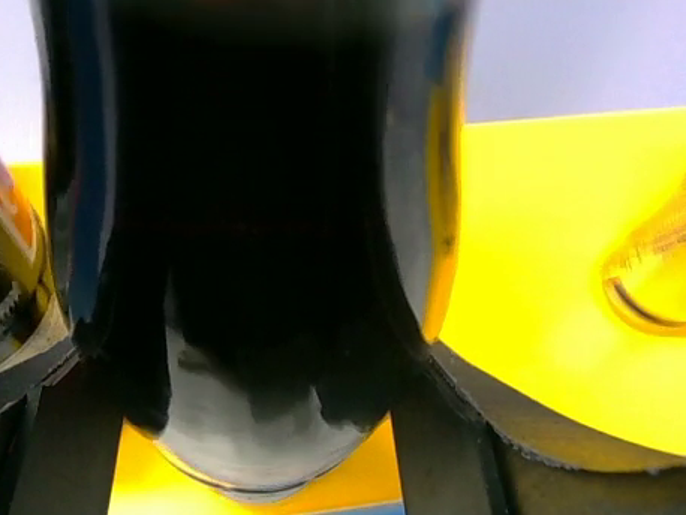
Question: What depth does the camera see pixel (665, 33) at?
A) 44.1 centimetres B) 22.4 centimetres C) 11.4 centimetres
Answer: A) 44.1 centimetres

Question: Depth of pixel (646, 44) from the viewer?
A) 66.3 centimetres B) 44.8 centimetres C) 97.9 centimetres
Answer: B) 44.8 centimetres

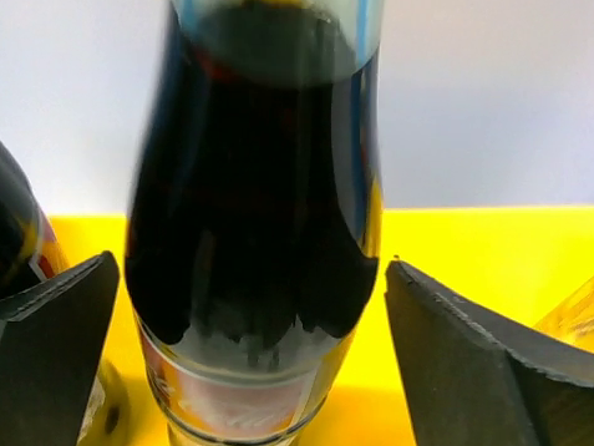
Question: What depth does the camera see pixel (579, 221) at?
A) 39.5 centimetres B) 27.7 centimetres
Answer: A) 39.5 centimetres

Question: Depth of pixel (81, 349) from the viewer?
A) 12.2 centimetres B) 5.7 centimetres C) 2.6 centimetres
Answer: A) 12.2 centimetres

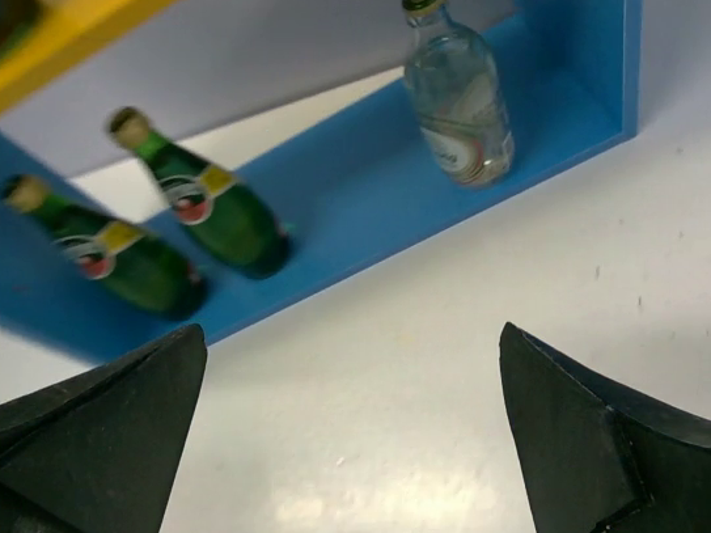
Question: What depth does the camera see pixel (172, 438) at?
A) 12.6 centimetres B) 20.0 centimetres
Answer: A) 12.6 centimetres

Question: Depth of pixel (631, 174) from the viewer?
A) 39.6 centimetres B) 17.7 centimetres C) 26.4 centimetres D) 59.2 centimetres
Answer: A) 39.6 centimetres

